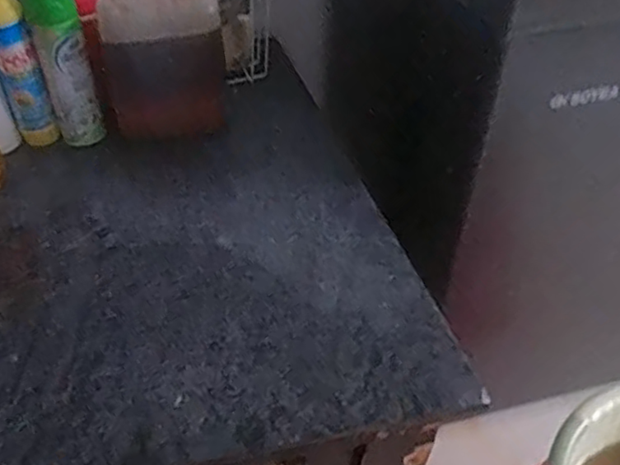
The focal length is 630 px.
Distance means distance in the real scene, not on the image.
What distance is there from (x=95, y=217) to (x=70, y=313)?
0.174 metres

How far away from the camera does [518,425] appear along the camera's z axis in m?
1.204

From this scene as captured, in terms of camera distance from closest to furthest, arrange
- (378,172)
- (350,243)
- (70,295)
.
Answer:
1. (70,295)
2. (350,243)
3. (378,172)

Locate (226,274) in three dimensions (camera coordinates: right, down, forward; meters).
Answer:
(-0.096, 0.049, 0.706)

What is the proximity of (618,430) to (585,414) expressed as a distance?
0.281ft

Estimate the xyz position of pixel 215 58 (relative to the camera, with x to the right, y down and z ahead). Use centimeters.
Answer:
(-13.9, -24.9, 91.9)

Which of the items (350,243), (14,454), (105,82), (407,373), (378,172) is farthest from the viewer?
(378,172)

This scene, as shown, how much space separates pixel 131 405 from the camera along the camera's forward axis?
1.835 feet

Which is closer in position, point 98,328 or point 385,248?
point 98,328

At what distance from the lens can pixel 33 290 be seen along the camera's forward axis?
2.225ft

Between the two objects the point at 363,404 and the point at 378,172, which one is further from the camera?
the point at 378,172

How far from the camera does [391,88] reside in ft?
3.424

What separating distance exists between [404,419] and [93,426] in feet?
0.930

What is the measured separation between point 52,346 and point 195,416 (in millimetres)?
182

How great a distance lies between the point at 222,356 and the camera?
612 millimetres

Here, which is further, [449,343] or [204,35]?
[204,35]

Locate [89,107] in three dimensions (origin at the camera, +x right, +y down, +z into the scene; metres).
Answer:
(-0.323, -0.182, 0.902)

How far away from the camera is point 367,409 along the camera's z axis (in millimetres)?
571

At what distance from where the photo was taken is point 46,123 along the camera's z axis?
2.990 ft

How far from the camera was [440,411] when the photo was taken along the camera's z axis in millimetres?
575

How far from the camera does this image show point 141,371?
593mm

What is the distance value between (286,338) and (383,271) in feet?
0.454

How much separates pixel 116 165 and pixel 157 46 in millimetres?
207
